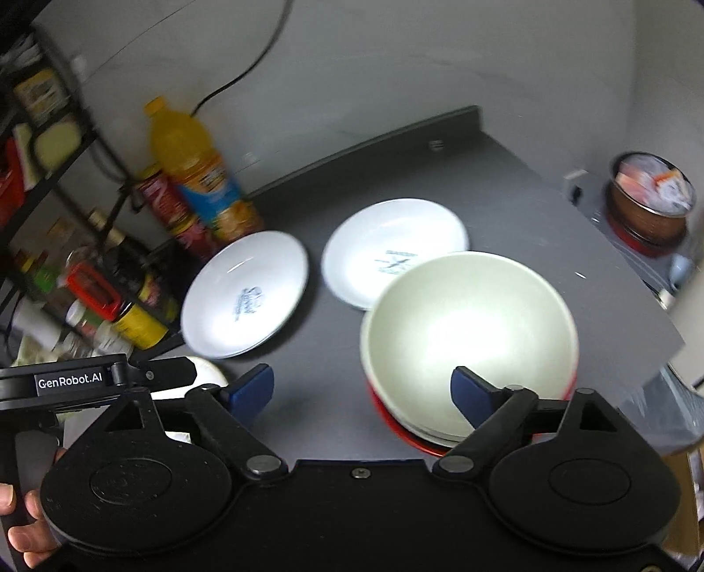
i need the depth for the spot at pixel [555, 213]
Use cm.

Around 36.9 cm.

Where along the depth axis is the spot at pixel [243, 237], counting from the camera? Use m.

Around 0.459 m.

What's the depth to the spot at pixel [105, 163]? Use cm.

Around 36.5 cm.

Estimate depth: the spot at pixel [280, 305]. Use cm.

Around 40.1 cm.

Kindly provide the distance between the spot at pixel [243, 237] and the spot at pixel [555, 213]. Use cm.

Around 44.0 cm.

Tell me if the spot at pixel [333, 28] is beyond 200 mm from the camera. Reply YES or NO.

YES.

